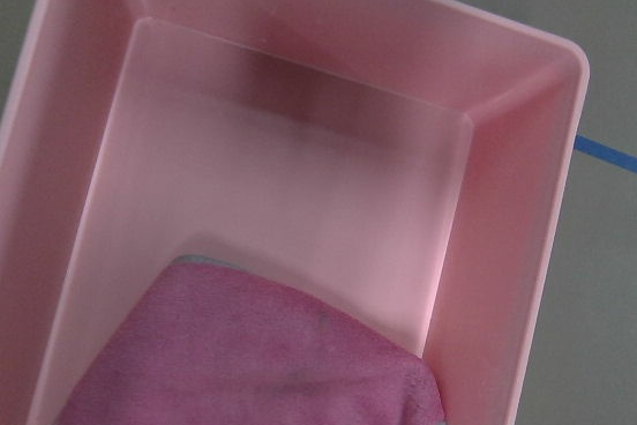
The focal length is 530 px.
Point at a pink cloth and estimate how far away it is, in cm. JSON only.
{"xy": [225, 358], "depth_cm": 30.6}
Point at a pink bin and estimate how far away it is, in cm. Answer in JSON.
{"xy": [357, 142], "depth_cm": 33.9}
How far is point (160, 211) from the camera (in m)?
0.318
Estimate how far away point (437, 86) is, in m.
0.324
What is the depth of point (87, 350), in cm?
31.0
